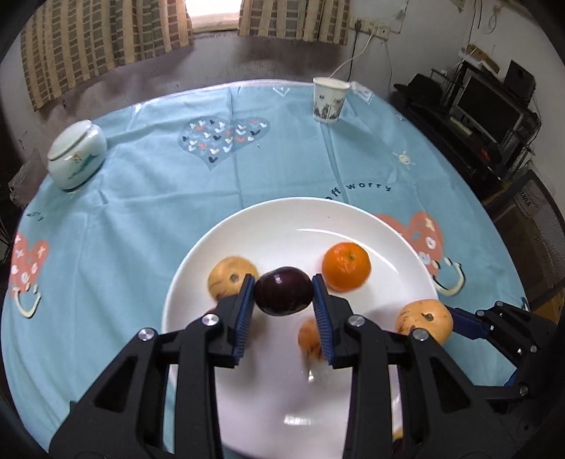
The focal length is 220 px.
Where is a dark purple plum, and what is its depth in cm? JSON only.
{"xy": [283, 290], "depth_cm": 11.1}
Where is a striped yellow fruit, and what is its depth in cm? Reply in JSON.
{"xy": [230, 279], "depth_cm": 16.7}
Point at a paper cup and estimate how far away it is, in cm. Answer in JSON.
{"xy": [328, 99], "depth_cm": 35.2}
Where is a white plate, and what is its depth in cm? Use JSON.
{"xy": [268, 226], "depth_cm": 21.9}
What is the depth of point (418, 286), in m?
0.19
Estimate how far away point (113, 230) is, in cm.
21.8
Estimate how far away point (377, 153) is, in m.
0.34
